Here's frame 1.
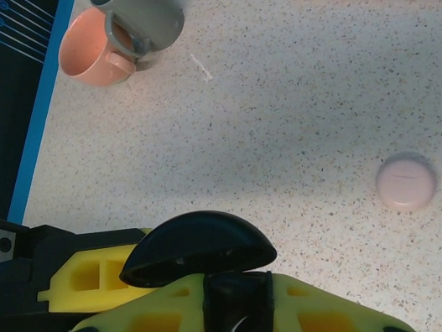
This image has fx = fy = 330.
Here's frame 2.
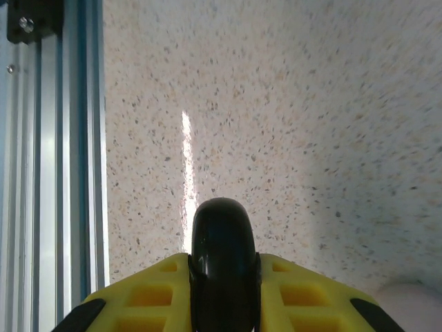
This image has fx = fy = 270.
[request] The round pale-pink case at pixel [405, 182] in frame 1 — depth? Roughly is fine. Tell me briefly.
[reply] The depth is 0.29 meters.
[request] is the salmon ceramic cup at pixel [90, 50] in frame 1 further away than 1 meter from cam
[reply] No.
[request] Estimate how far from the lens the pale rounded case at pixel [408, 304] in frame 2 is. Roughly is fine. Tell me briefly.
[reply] 0.15 meters, roughly.
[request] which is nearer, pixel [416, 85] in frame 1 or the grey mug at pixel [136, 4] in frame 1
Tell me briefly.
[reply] Looks like pixel [416, 85] in frame 1.
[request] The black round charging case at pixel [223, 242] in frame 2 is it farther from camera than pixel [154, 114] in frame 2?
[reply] No.
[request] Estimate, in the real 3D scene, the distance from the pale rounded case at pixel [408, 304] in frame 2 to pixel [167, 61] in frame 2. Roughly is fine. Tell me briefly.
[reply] Looks like 0.25 meters.
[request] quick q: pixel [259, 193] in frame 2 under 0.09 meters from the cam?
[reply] No.
